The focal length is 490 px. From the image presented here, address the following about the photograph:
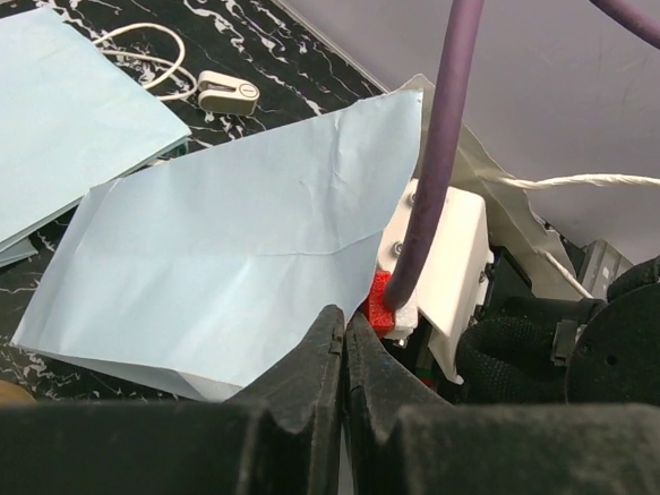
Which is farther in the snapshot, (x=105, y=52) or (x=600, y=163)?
(x=600, y=163)

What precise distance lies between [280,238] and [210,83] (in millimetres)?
422

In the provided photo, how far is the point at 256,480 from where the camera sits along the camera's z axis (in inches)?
1.37

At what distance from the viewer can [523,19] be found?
1.886 feet

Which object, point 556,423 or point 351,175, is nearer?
point 556,423

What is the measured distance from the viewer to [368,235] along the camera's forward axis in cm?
15.6

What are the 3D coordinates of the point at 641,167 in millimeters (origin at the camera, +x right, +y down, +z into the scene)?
(399, -103, 607)

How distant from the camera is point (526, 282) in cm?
24.7

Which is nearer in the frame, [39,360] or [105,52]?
[39,360]

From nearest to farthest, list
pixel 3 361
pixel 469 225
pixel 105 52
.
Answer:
1. pixel 469 225
2. pixel 3 361
3. pixel 105 52

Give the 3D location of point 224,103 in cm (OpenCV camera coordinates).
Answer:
(-11.6, -16.0, 55.4)

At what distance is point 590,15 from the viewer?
533 mm

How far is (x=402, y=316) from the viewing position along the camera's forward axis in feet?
0.494

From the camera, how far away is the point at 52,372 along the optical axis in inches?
15.21

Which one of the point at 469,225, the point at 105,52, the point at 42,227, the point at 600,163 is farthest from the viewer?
the point at 600,163

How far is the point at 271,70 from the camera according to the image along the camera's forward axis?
0.627 m

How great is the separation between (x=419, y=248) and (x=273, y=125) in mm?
490

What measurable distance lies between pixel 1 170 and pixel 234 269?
1.039 feet

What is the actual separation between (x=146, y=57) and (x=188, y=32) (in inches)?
2.93

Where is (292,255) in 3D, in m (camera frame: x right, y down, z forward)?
(-0.013, 0.003, 0.179)

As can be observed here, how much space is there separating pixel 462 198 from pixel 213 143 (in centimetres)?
42.1

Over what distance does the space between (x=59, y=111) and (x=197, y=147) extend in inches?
5.16

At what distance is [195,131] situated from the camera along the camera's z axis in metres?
0.541
